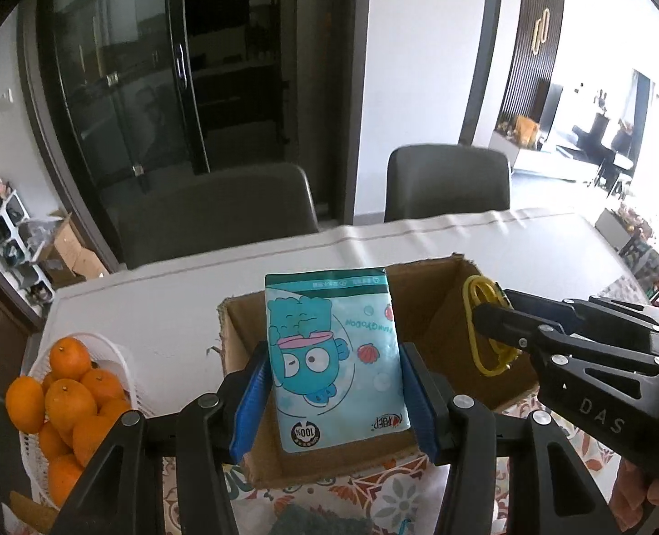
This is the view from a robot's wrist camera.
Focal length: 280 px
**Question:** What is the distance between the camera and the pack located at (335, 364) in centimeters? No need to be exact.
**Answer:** 10 cm

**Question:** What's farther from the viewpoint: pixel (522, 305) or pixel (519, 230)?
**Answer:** Pixel (519, 230)

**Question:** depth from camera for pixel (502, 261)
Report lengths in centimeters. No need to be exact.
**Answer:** 46 cm

